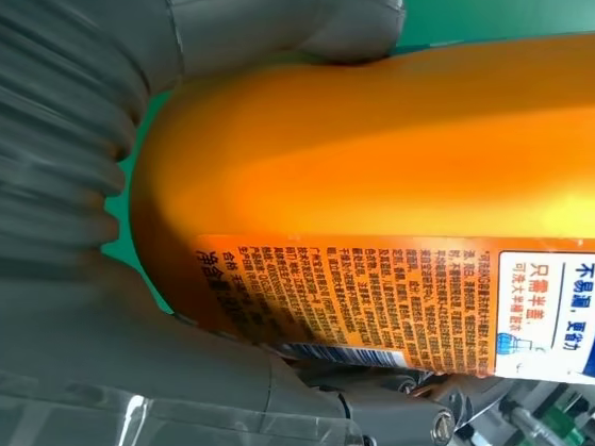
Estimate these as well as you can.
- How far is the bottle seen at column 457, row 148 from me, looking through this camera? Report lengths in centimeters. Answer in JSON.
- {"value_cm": 8.0}
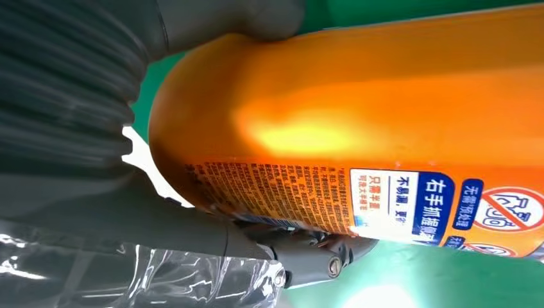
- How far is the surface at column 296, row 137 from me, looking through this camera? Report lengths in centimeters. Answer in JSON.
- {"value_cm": 8.6}
